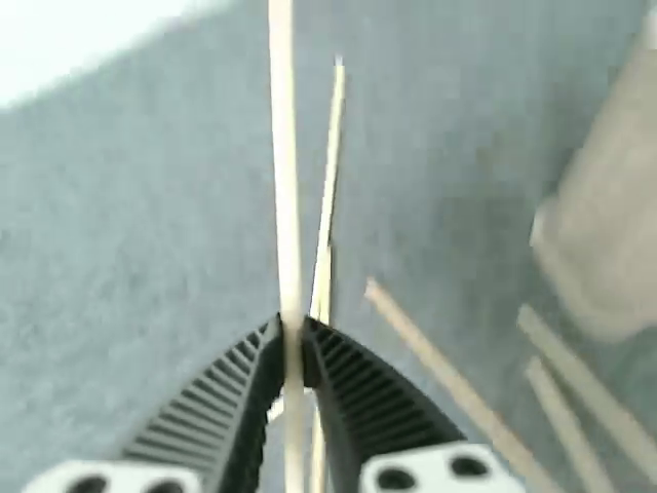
[INFO] depth gap the spot at pixel (552, 193) vs the wooden chopstick @ (282, 184): 5.3in
[INFO] the spot at pixel (48, 379) camera depth: 12.1in
[INFO] viewer distance to the spot at pixel (306, 147): 11.7in
